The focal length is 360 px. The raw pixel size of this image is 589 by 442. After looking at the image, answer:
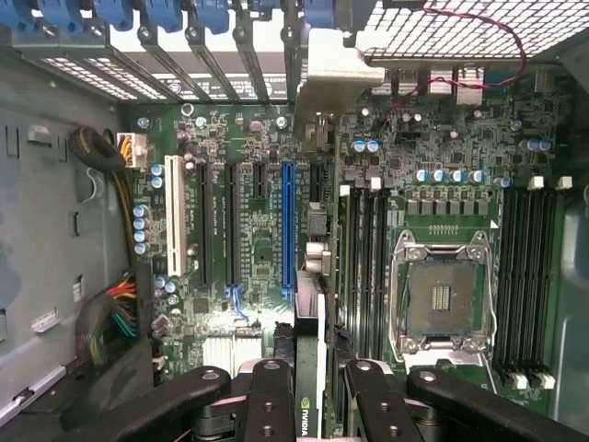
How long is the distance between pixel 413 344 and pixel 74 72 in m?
0.28

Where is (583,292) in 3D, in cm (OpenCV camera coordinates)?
(20.4, 4.7, 25.2)

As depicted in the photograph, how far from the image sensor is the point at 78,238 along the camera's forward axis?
21.5 cm

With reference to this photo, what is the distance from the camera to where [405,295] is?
273mm

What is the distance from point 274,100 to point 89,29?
12.6cm

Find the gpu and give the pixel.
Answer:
(304, 419)

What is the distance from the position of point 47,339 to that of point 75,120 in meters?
0.12

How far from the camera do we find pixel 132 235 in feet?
0.89

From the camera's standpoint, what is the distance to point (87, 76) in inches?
7.64

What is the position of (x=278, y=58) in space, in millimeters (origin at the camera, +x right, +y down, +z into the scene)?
(-7, -80, 172)

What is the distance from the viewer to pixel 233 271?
0.887ft

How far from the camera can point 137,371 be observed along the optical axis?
236 millimetres

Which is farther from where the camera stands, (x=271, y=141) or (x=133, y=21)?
(x=271, y=141)

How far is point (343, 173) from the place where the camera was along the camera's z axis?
0.868 feet

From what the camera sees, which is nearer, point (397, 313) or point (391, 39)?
point (391, 39)

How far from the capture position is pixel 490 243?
27.1cm

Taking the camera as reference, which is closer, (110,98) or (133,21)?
(133,21)

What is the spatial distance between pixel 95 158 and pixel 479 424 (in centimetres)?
21.5
